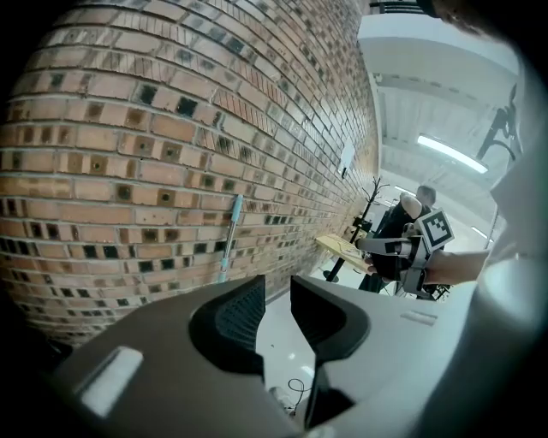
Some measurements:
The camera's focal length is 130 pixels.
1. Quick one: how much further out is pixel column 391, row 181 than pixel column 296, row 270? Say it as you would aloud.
One hundred ninety-seven centimetres.
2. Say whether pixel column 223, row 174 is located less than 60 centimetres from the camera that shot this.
Yes.
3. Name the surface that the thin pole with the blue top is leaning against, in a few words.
the brick wall
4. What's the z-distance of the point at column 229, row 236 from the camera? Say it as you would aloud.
Forty-eight centimetres.
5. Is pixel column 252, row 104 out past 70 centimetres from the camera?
No.
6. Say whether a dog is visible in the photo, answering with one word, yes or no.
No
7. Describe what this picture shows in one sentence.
A fisheye view past a gripper's dark jaws shows a patterned brick wall on the left and, on the right, a bright room where an arm reaches in near a device bearing a black-and-white square marker.
